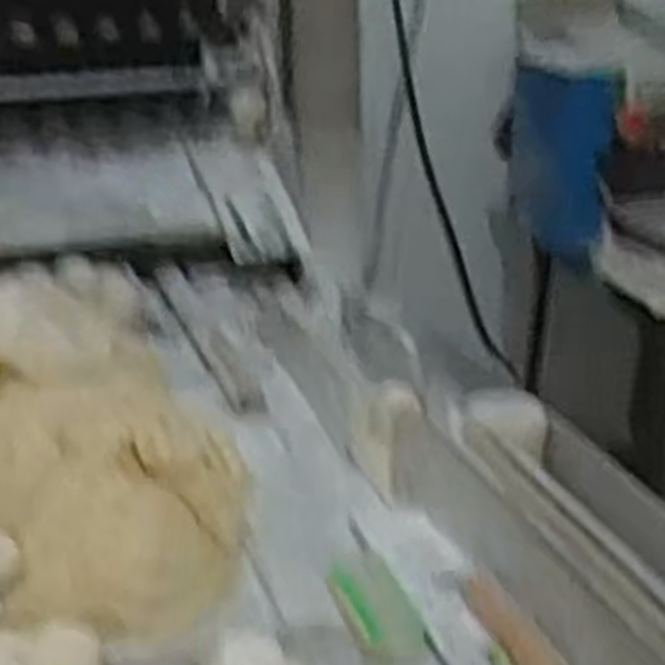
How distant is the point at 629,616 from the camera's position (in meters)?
0.918

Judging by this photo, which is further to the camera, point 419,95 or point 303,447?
point 419,95

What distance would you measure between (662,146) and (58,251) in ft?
3.371

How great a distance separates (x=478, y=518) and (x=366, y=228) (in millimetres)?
1340

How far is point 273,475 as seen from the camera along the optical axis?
1.360m

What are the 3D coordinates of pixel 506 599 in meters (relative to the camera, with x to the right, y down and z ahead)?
(0.145, 0.222, 1.027)

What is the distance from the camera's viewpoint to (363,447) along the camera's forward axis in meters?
1.348

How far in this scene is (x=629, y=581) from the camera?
0.936 metres

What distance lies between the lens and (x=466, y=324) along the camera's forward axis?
246.5 centimetres

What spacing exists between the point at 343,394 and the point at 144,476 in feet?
1.195

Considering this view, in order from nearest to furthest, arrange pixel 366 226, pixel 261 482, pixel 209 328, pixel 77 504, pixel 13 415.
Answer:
1. pixel 77 504
2. pixel 13 415
3. pixel 261 482
4. pixel 209 328
5. pixel 366 226

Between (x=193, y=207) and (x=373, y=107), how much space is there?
573 millimetres

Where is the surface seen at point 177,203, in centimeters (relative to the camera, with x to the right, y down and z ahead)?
(-22.7, -18.9, 188.8)

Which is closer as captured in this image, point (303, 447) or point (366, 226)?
point (303, 447)

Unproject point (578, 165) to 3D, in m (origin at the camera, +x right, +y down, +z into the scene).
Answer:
(0.392, -0.266, 2.000)

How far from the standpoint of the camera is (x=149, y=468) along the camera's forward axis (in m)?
1.083

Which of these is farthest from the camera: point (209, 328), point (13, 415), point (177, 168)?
point (177, 168)

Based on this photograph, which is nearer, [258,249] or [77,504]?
[77,504]

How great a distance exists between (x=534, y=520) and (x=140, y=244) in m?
0.985

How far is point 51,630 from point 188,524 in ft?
0.482

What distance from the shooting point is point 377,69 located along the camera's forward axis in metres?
2.294

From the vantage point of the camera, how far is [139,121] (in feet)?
6.382

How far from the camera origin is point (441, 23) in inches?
92.23
